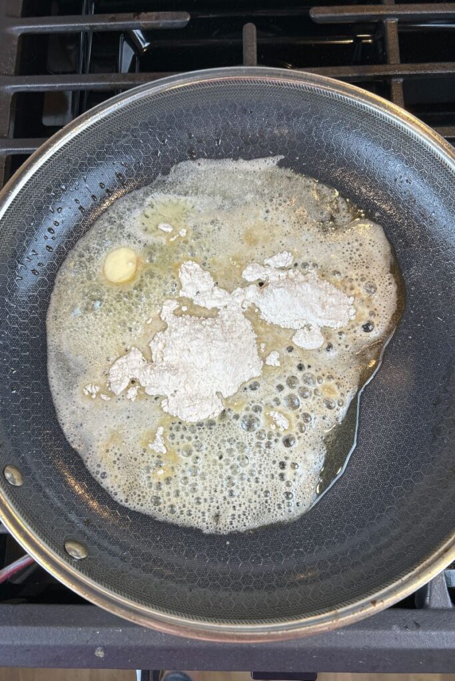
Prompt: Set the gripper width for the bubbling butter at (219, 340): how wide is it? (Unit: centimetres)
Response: 21.5 centimetres

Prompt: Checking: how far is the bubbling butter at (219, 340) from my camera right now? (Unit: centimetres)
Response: 36.7 centimetres

